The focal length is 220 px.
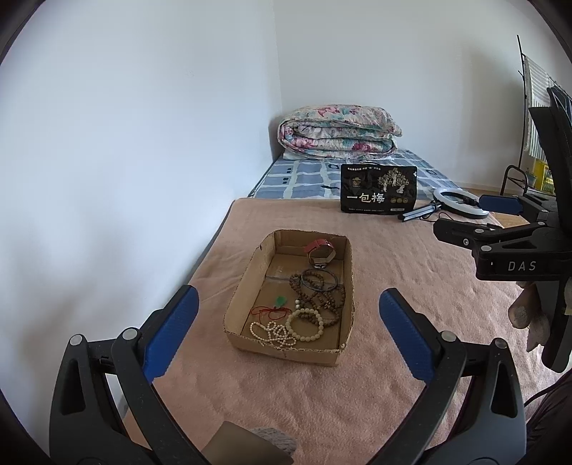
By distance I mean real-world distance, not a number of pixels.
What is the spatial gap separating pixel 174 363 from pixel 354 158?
4.221 ft

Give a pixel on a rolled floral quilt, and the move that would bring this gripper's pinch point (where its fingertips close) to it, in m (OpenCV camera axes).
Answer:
(340, 134), offset (0.305, -0.565, 1.040)

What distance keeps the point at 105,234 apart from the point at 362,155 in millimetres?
1283

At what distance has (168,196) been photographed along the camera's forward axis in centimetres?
39.3

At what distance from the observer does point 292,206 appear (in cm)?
69.6

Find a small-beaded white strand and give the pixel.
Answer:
[275, 333]

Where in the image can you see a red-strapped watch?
[320,253]

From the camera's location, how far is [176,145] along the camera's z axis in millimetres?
402

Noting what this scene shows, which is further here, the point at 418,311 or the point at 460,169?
the point at 460,169

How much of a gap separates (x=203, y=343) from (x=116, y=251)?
20.2cm

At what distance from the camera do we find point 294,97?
1482 mm

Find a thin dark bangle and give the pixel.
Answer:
(320, 280)

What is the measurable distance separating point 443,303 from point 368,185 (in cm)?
38.8

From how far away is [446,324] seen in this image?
11.18 inches

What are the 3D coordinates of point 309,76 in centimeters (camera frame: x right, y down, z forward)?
(17.0, -113.3, 138.1)

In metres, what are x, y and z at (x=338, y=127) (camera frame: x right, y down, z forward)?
(0.292, -0.566, 1.147)

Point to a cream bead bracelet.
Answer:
(306, 324)

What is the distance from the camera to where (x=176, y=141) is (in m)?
0.399

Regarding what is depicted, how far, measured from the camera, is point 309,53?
4.207ft

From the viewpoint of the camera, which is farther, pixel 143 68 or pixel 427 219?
pixel 427 219

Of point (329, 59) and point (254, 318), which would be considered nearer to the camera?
point (254, 318)

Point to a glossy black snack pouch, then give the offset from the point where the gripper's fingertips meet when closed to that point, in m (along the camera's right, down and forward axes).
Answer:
(379,188), offset (0.267, -0.146, 0.464)

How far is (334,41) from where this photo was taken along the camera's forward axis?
120.2 centimetres
